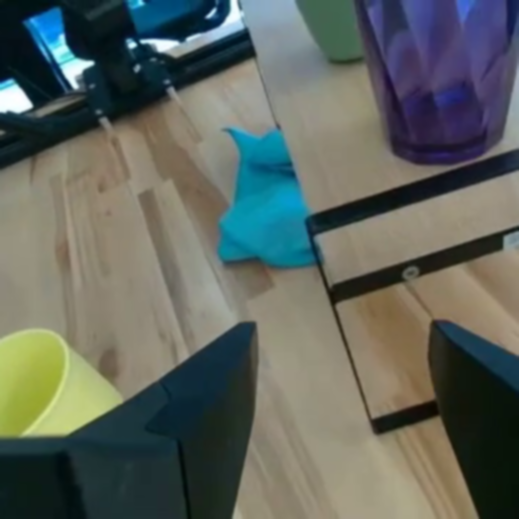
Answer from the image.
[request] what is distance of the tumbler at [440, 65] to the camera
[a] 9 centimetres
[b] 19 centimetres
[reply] b
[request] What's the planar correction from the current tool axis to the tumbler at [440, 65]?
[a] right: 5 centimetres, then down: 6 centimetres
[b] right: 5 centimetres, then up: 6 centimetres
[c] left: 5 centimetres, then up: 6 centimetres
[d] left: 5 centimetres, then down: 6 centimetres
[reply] b
